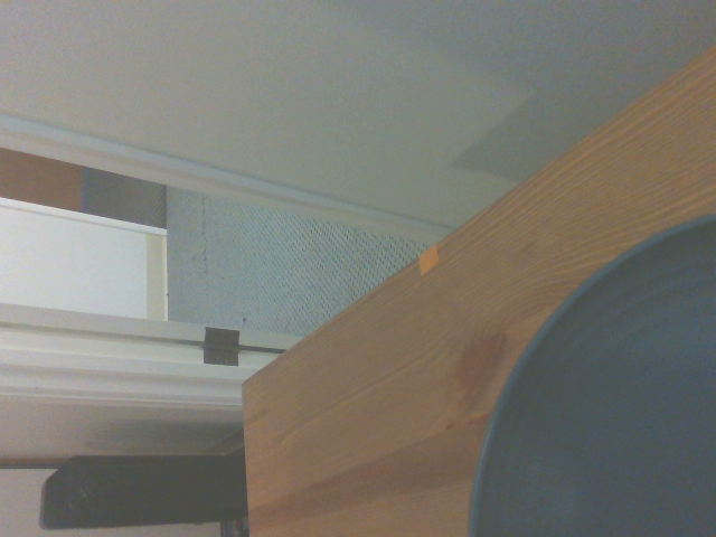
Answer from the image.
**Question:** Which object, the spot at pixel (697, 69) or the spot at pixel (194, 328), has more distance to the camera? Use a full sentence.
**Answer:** Comparing how far the spot at pixel (697, 69) and the spot at pixel (194, 328) are from the camera, the farther is the spot at pixel (194, 328).

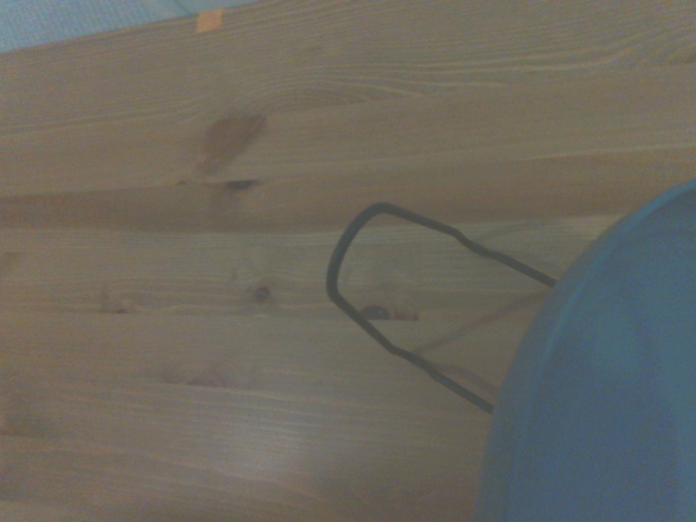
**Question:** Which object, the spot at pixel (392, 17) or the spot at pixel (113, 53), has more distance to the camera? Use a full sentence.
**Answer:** Comparing how far the spot at pixel (392, 17) and the spot at pixel (113, 53) are from the camera, the farther is the spot at pixel (113, 53).

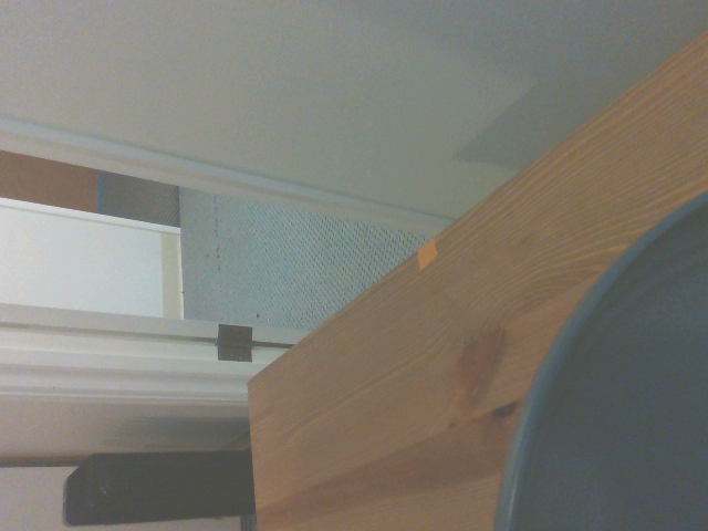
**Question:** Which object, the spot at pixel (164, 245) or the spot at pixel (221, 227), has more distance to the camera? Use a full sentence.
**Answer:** Comparing how far the spot at pixel (164, 245) and the spot at pixel (221, 227) are from the camera, the farther is the spot at pixel (164, 245).

